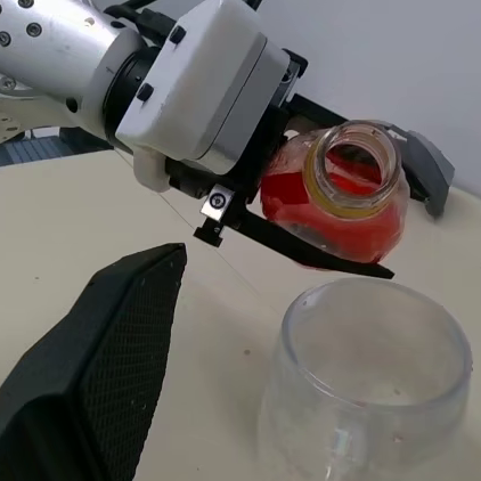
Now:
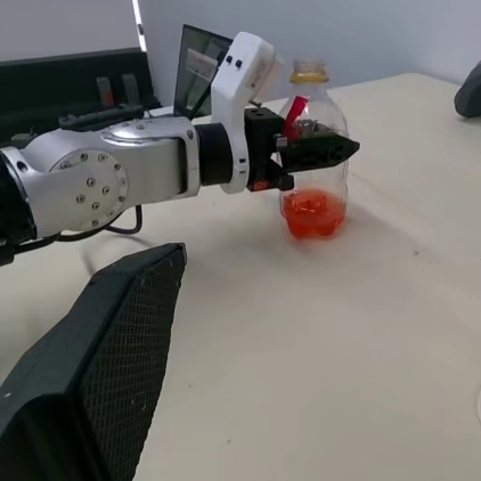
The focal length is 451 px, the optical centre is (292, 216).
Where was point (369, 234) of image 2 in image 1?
[206, 323]
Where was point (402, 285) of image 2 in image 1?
[222, 394]
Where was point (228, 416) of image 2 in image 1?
out of view
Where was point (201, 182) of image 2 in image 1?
moved
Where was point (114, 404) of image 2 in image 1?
on the gripper
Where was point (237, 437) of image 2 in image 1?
out of view
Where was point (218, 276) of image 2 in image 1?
hidden
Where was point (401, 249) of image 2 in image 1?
[235, 344]
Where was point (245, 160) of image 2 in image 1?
moved
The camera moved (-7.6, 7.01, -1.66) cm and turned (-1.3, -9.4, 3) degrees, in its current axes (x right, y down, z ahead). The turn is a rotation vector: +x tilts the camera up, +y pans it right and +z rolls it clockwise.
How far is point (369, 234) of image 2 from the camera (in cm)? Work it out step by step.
Same point in image 1: (206, 323)
Lens distortion: small
Corrected for the turn = (206, 323) rotated by (1.3, 9.4, -3) degrees = (287, 313)
Disparity in x = 287 - 369 = -82 px
Pixels from centre = 287 - 292 = -5 px
Depth = (focal length * move right - pixels from centre * move ahead) / disparity = (451 * (-7.6) - (-5) * (-1.66)) / (-82) = (-3427.6 - 8.3) / (-82) = -3435.9 / (-82) = 41.9 cm
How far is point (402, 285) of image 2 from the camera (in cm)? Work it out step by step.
Same point in image 1: (222, 394)
Lens distortion: small
Corrected for the turn = (222, 394) rotated by (1.3, 9.4, -3) degrees = (306, 382)
Disparity in y = 382 - 285 = 97 px
Pixels from centre = 382 - 216 = 166 px
Depth = (focal length * move down - pixels from centre * move ahead) / disparity = (451 * 7.01 - 166 * (-1.66)) / 97 = (3161.51 - (-275.56)) / 97 = 3437.07 / 97 = 35.4 cm
